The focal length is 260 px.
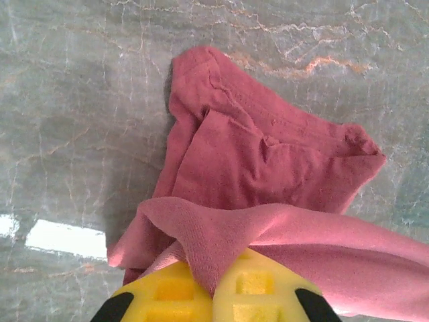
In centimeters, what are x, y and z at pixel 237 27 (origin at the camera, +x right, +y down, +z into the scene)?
(2.1, -10.6, 20.7)

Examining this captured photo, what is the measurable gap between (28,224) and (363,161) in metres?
0.30

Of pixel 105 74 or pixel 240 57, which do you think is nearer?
pixel 105 74

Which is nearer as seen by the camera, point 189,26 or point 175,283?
point 175,283

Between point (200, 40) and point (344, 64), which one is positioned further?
point (344, 64)

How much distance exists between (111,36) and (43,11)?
3.9cm

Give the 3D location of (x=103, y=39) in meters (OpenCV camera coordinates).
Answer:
(-0.071, -0.081, 0.172)

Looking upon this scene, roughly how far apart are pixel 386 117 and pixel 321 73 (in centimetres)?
12.2

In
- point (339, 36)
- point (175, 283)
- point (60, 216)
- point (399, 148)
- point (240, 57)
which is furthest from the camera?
point (399, 148)

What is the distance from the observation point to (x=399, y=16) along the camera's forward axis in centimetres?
27.5

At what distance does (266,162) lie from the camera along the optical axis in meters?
0.25

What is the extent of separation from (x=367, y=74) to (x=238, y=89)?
161 millimetres

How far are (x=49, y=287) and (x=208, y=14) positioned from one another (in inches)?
9.48

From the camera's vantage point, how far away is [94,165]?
19.1 cm

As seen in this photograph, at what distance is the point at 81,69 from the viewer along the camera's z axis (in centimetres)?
17.2

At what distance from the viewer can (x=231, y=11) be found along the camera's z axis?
202mm

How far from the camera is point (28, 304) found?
7.81 inches

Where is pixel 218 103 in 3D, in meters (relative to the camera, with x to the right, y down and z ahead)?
(0.006, -0.046, 0.209)

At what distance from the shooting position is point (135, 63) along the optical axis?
0.18m

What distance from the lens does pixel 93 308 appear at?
22.1 centimetres

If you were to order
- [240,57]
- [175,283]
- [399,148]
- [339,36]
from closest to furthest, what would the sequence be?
[175,283] → [240,57] → [339,36] → [399,148]

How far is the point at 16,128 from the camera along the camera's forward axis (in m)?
0.17

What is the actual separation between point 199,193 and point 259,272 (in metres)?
0.15
